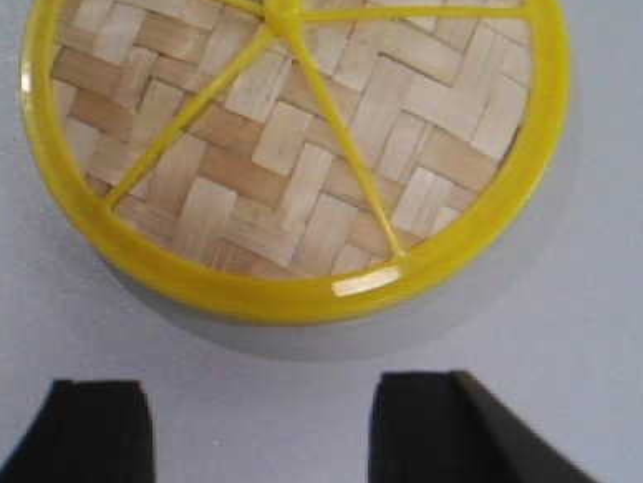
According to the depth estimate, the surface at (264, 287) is 30 centimetres from the camera.
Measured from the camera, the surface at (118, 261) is 31 centimetres away.
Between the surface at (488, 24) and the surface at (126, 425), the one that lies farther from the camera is the surface at (488, 24).
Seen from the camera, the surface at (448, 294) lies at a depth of 33 centimetres.
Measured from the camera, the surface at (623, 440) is 31 centimetres away.
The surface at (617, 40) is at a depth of 36 centimetres.
